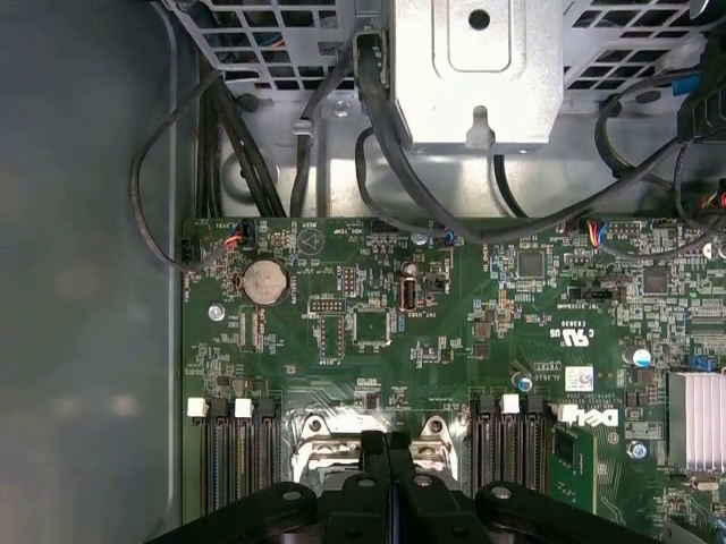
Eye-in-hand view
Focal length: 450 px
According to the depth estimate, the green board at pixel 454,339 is eight inches from the camera.
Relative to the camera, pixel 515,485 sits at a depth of four inches.
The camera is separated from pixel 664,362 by eight inches.
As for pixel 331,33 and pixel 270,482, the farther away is pixel 270,482.
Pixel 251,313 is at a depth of eight inches.
